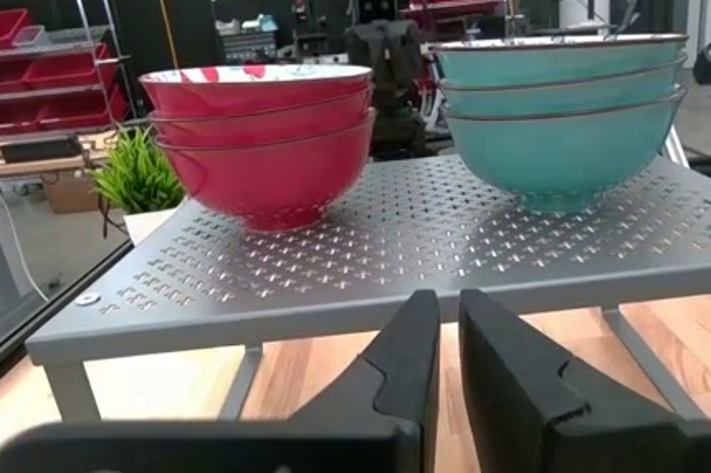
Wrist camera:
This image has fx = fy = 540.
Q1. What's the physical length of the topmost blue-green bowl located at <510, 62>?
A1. About 0.101m.

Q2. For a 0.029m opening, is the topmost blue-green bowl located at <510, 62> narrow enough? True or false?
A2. true

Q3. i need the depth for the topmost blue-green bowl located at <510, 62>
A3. The depth is 0.222m.

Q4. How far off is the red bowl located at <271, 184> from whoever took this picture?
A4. Roughly 0.253m.

